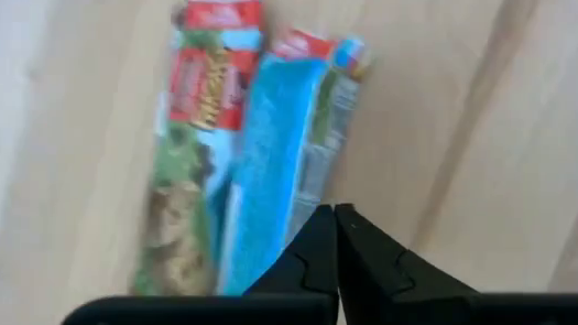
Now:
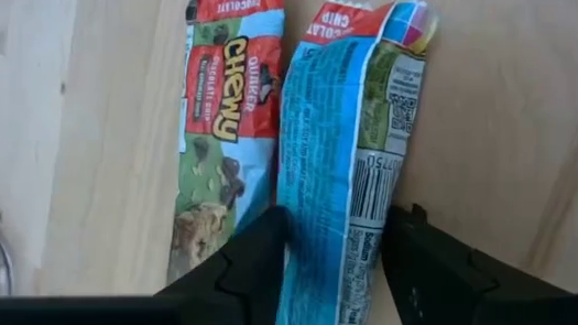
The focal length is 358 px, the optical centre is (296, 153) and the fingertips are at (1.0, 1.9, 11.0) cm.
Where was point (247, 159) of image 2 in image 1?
[220, 146]
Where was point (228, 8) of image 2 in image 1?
[214, 21]
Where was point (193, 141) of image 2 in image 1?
[171, 128]
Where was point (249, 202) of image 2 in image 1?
[219, 180]
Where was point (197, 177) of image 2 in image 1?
[172, 158]
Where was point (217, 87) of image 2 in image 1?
[199, 86]
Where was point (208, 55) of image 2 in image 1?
[193, 58]
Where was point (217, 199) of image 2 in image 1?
[189, 178]
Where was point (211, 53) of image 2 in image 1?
[196, 56]
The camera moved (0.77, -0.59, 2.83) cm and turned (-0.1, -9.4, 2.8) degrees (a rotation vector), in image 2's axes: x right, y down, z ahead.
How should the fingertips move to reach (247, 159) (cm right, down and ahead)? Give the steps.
Same point in image 1: (220, 146)
Lens distortion: small
Corrected for the turn = (220, 146) rotated by (0.1, 9.4, -2.8) degrees = (280, 148)
Shift in x = 280 − 247 = 33 px
Pixels from centre = 280 − 296 = -16 px
Depth = (focal length × move right − pixels from centre × move ahead) / shift = (358 × 0.77 − (-16) × 2.83) / 33 = (275.66 − (-45.28)) / 33 = 320.94 / 33 = 9.7 cm
Right of the camera = (x − centre x) × depth / focal length = (247 − 296) × 9.7 / 358 = -1.3 cm
Down from the camera = (y − centre y) × depth / focal length = (159 − 153) × 9.7 / 358 = 0.2 cm
From the fingertips = (right, down, depth) − fingertips = (-1.3, 0.2, 9.7) − (1.0, 1.9, 11.0) = (-2.3, -1.7, -1.3) cm
Is that point where the fingertips would close? no
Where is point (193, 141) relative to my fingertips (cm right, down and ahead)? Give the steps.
Same point in image 1: (171, 128)
Lens distortion: small
Corrected for the turn = (171, 128) rotated by (0.1, 9.4, -2.8) degrees = (233, 133)
Shift in x = 233 − 193 = 40 px
Pixels from centre = 233 − 296 = -63 px
Depth = (focal length × move right − pixels from centre × move ahead) / shift = (358 × 0.77 − (-63) × 2.83) / 40 = (275.66 − (-178.29)) / 40 = 453.95 / 40 = 11.3 cm
Right of the camera = (x − centre x) × depth / focal length = (193 − 296) × 11.3 / 358 = -3.3 cm
Down from the camera = (y − centre y) × depth / focal length = (141 − 153) × 11.3 / 358 = -0.4 cm
From the fingertips = (right, down, depth) − fingertips = (-3.3, -0.4, 11.3) − (1.0, 1.9, 11.0) = (-4.3, -2.3, 0.3) cm
Is that point where the fingertips would close? no
